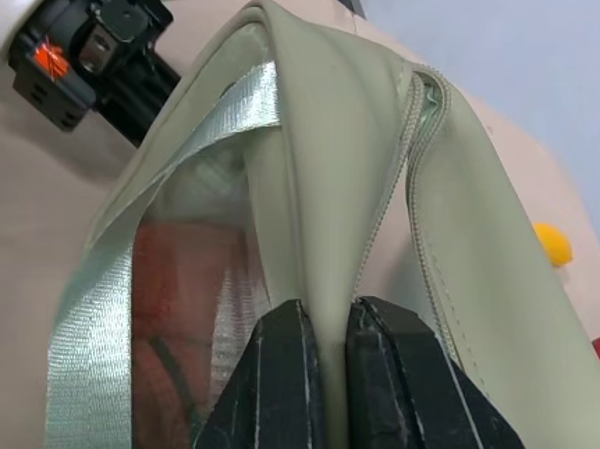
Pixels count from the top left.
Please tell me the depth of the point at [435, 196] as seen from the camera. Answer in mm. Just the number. 128
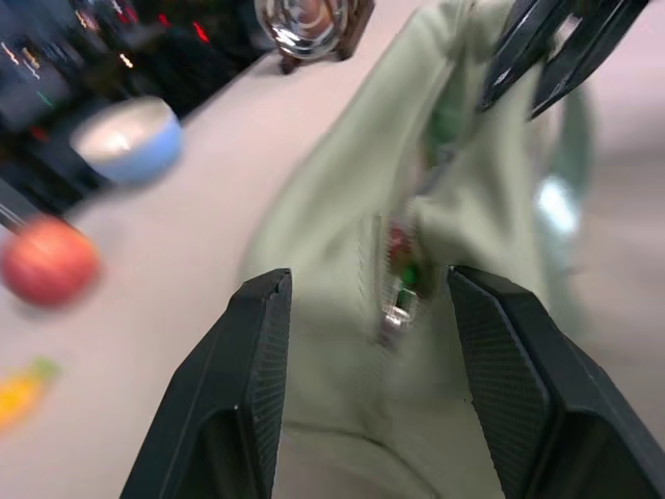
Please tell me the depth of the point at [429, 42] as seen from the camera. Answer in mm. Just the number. 158
